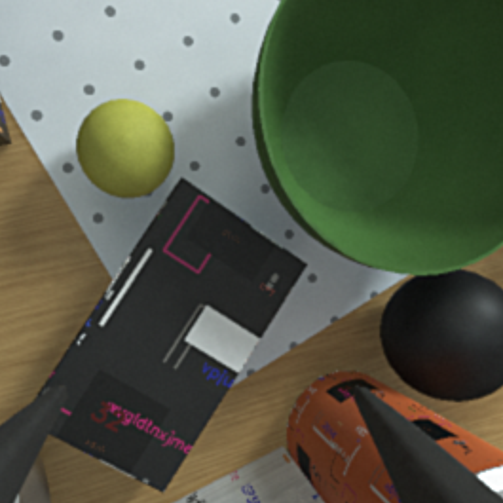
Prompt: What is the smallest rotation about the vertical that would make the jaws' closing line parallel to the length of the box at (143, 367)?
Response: 58 deg

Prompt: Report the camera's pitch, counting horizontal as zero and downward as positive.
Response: 76 deg

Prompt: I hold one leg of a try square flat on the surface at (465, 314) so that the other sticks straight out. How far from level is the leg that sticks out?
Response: 55 deg

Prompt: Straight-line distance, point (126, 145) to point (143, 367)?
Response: 3.8 inches

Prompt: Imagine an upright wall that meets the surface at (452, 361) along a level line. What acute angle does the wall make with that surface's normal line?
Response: 36 deg

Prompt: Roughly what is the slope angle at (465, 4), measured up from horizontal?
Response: 73 deg

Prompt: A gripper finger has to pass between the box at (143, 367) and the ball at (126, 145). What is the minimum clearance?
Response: 0.2 inches

